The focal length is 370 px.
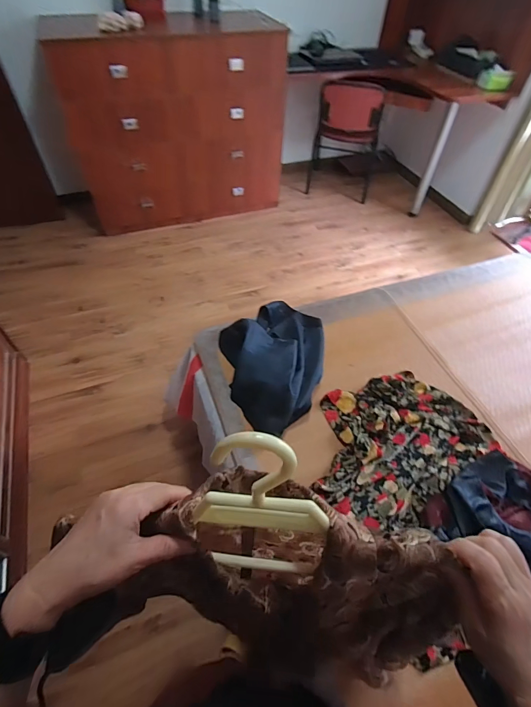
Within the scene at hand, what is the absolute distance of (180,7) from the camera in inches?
76.82

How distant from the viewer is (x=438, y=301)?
1.378 m

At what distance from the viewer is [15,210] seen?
2265mm

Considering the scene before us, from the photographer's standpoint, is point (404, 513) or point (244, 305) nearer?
point (404, 513)

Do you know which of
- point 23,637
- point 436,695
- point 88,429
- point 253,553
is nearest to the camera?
point 23,637

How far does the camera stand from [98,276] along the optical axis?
2.175 metres

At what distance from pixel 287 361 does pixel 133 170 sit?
1.656m

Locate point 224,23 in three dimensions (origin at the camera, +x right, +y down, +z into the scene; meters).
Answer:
(-0.205, -1.657, 1.841)

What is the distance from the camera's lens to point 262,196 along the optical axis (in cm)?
242.3

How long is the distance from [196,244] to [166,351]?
870 mm

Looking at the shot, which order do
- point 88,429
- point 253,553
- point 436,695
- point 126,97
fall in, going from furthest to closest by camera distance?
point 126,97 > point 88,429 > point 436,695 > point 253,553

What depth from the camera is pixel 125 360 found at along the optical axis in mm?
1709

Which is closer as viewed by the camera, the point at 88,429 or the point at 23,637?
the point at 23,637

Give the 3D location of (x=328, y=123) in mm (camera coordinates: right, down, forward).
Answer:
(392, -1426, 2265)

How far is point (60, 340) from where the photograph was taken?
5.746ft

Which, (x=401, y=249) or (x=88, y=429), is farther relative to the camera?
(x=401, y=249)

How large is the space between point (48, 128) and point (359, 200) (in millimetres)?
1897

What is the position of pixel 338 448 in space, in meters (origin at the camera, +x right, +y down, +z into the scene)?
(0.198, 0.258, 0.997)

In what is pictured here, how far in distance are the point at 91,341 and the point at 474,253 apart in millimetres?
2289

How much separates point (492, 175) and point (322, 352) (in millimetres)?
1933

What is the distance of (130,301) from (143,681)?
158.5cm

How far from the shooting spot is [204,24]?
1969 millimetres

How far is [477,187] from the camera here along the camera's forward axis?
228.6 centimetres
